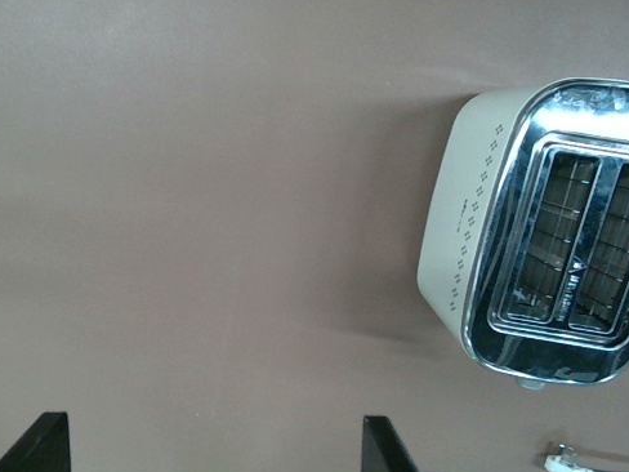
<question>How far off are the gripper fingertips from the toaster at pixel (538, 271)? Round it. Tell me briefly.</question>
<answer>37 centimetres from the fingertips.</answer>
